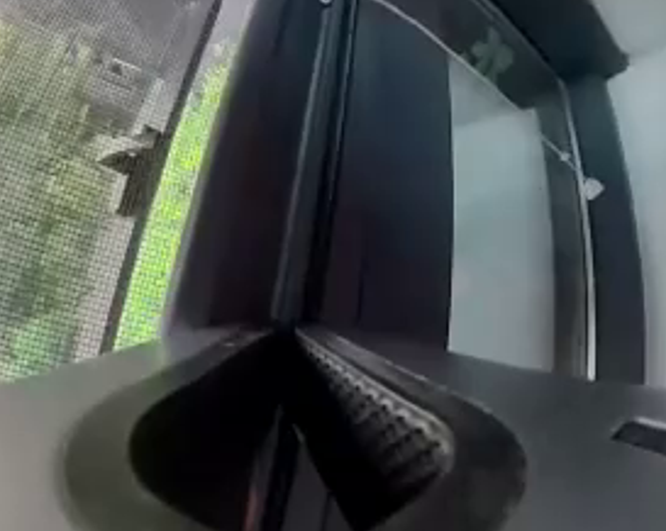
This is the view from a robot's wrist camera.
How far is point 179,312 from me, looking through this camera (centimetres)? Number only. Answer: 11.6
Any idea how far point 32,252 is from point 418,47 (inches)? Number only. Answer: 16.4
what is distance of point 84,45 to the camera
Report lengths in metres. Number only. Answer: 0.331
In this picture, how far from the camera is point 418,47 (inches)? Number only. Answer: 6.7
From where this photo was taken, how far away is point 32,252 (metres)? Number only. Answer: 0.333
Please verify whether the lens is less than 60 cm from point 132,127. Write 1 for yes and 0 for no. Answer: 1
